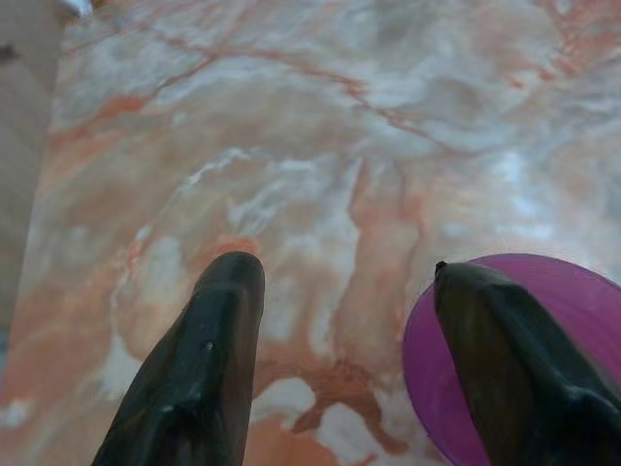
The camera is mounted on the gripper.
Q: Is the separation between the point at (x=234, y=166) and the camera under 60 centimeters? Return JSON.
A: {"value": true}
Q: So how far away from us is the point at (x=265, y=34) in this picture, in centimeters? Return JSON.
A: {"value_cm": 46.5}
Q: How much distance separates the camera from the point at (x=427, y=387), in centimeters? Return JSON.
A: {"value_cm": 11.6}
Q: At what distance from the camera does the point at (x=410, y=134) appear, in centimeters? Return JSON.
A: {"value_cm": 30.5}
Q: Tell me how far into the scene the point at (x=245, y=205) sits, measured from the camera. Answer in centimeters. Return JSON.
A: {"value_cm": 29.8}
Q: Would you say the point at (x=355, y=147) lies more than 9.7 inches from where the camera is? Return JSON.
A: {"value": true}
